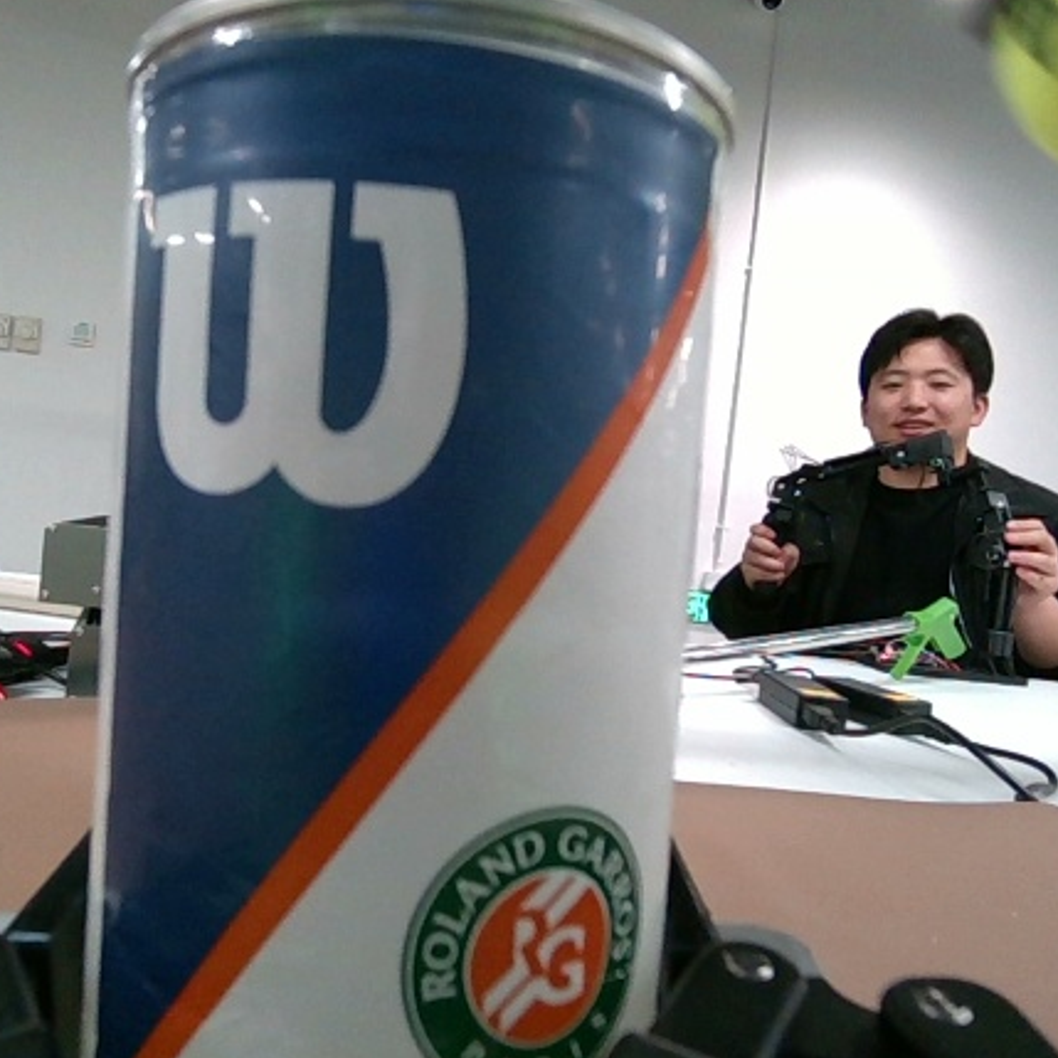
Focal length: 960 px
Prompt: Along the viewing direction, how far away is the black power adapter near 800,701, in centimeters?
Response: 83.6cm

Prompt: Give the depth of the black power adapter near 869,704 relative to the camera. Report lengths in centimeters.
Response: 85.9cm

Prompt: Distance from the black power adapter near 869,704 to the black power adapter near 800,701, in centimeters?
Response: 7.5cm

